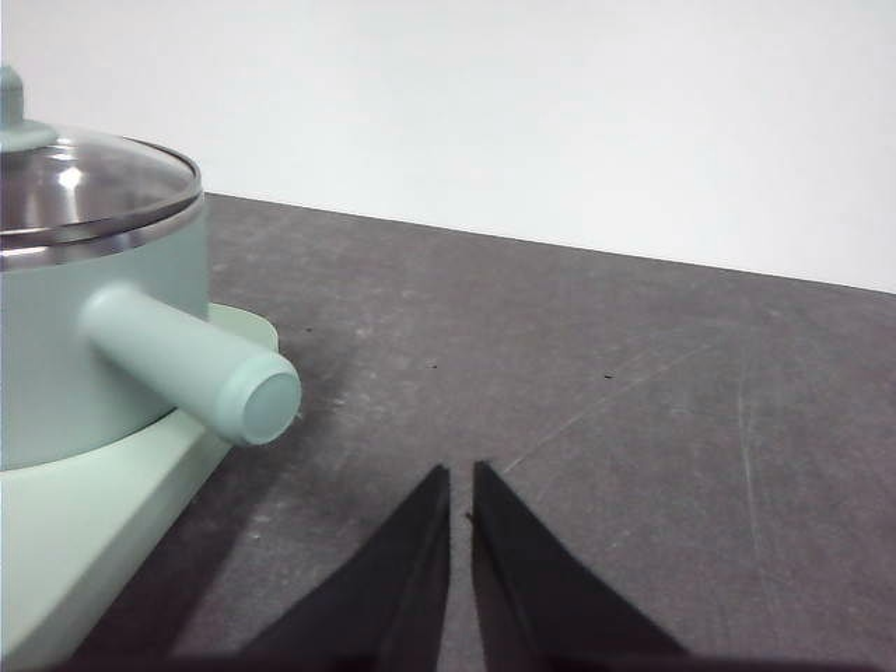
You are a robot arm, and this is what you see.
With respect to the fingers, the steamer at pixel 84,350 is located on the left.
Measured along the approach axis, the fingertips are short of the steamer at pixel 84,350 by 11 centimeters.
